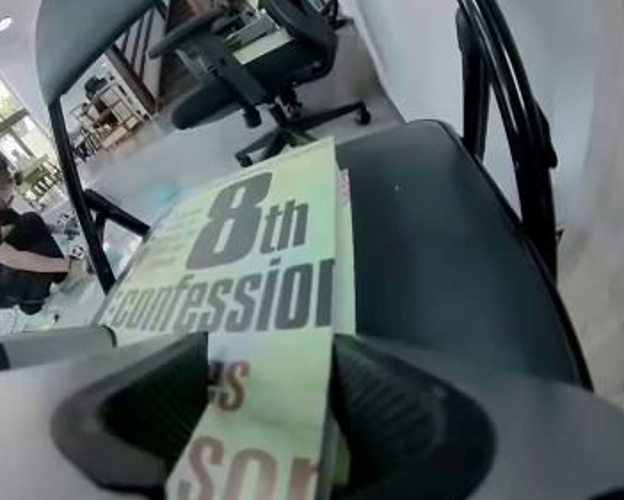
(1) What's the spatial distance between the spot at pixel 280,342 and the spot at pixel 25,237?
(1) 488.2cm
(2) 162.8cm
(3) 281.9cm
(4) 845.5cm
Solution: 2
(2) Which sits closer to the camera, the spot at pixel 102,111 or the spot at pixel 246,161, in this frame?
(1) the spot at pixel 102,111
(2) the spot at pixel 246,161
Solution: 2
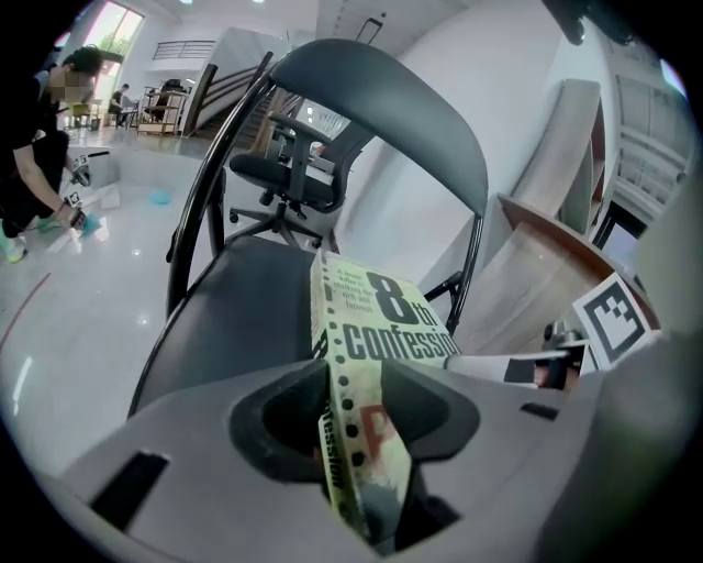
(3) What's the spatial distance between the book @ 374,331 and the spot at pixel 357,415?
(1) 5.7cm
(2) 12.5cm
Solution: 1
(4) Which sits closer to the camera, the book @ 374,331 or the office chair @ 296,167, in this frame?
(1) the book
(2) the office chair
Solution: 1
